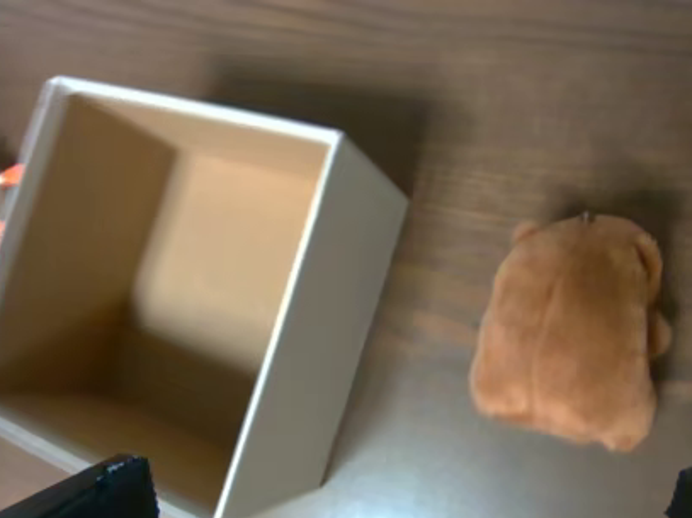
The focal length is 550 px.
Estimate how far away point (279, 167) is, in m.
0.34
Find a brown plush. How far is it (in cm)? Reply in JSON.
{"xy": [573, 337], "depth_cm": 21.8}
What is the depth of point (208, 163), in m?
0.38
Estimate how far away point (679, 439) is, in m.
0.28
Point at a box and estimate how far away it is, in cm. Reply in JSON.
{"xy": [162, 342], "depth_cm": 37.3}
